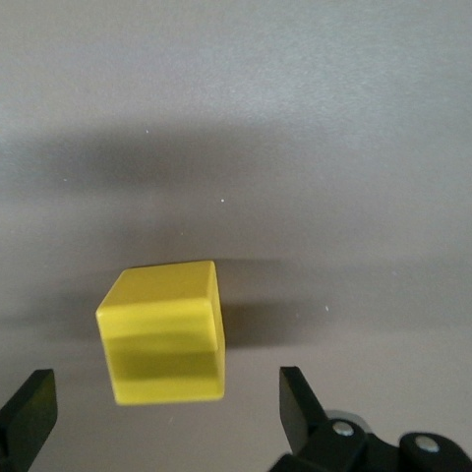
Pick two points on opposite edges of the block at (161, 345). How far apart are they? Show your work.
Physical size: about 6.8 cm
Edges: (154, 265), (167, 402)
Apparent size = sqrt((167 - 154)^2 + (402 - 265)^2) = 138 px
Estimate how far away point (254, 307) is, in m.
0.207
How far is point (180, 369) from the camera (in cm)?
16.4
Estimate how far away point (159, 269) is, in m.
0.198
